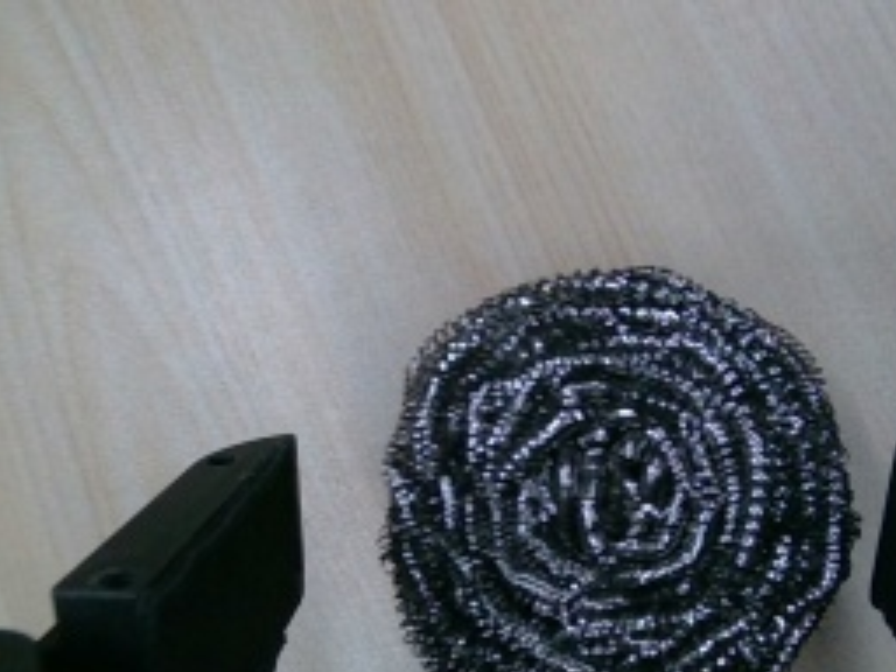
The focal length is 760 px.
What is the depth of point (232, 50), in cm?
13.4
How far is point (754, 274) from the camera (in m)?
0.12
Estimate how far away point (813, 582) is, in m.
0.09
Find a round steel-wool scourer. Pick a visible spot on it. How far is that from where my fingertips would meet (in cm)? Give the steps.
Where the fingertips would meet: pixel (573, 464), depth ~ 11.2 cm
Round steel-wool scourer: pixel (621, 530), depth ~ 8.7 cm
Ahead = object depth - fingertip depth = 8.7 - 11.2 = -2.5 cm
Right of the fingertips ~ 0.4 cm
Down from the fingertips ~ 0.6 cm
Total distance = sqrt(ahead**2 + right**2 + down**2) = sqrt((-2.5)**2 + 0.4**2 + 0.6**2) = 2.6 cm
